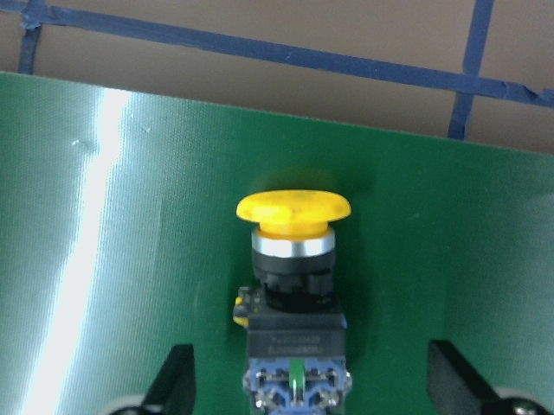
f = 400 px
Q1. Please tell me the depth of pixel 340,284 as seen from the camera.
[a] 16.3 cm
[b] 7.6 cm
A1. a

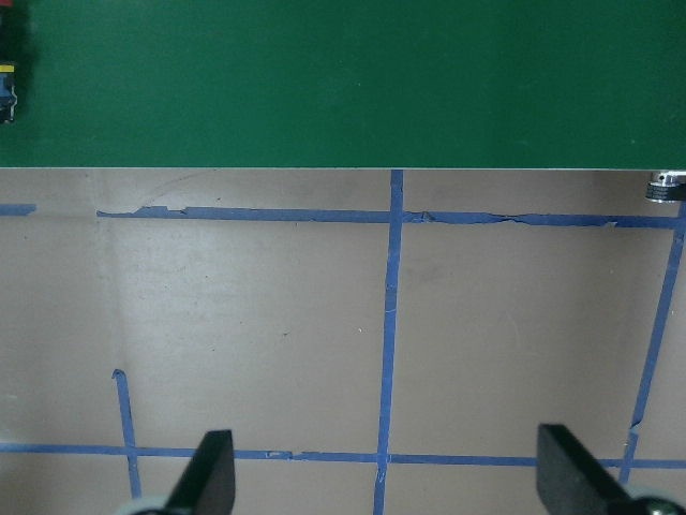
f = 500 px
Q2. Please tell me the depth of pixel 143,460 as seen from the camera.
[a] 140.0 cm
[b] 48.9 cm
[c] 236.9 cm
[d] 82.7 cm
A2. b

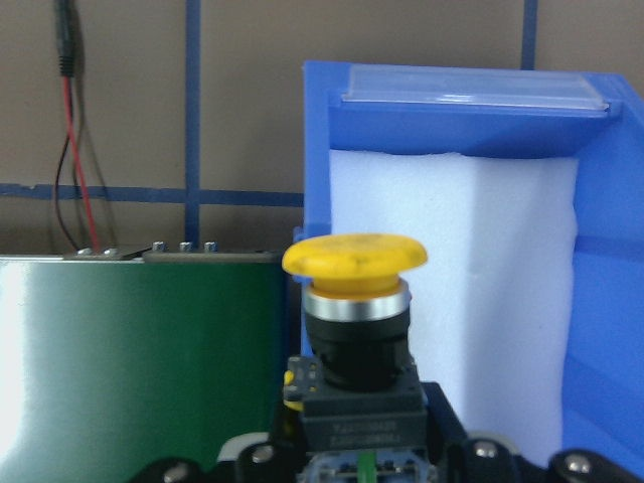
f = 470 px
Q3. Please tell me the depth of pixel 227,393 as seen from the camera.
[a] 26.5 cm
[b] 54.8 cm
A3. a

